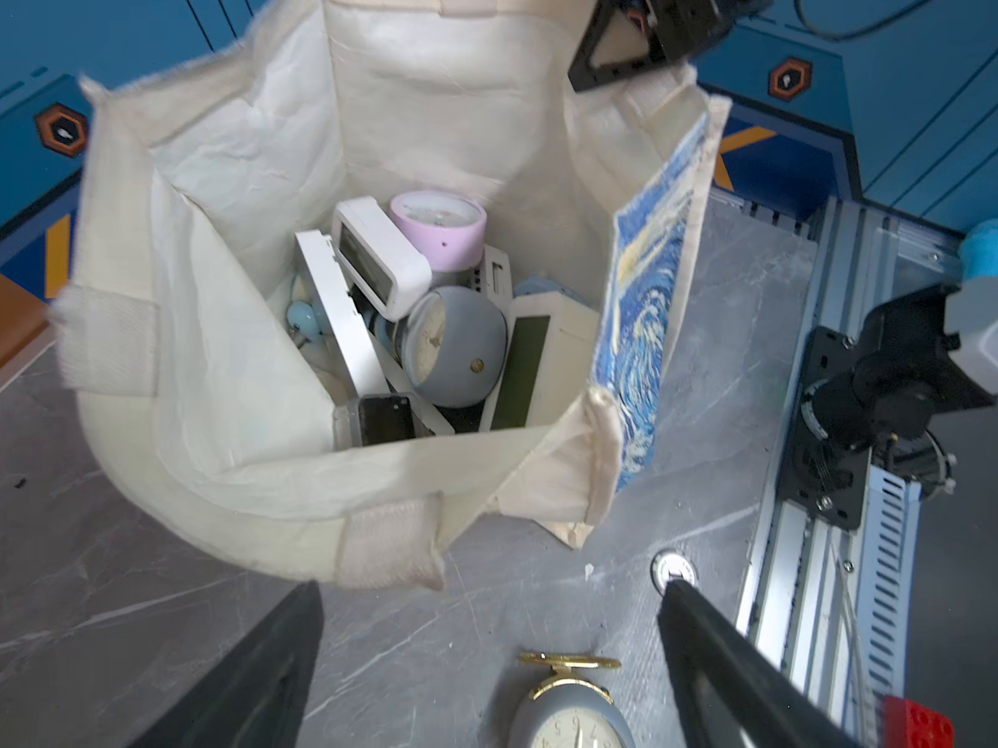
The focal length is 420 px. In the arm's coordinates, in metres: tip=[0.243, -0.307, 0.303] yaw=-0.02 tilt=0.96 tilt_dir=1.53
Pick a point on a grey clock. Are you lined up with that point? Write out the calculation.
Grey clock: at (570, 717)
Where the gripper would land if it went straight down: (486, 608)
Error right in the picture ≈ 0.057 m
Error up in the picture ≈ -0.061 m
Picture right, in the arm's axes = (cos(yaw), sin(yaw)) = (cos(-0.02), sin(-0.02)) = (1.000, -0.020)
Picture up, in the arm's axes = (-sin(yaw), cos(yaw)) = (0.020, 1.000)
Move = error right · picture right + error up · picture up = 0.057 · (1.000, -0.020) + (-0.061) · (0.020, 1.000) = (0.056, -0.062) m
Target = tip + move = (0.243, -0.307) + (0.056, -0.062) = (0.299, -0.369) m
Length of the move = √(0.056² + (-0.062)²) = 0.084 m
Lined up (within 0.02 m)? 0.084 ≥ 0.02, so no
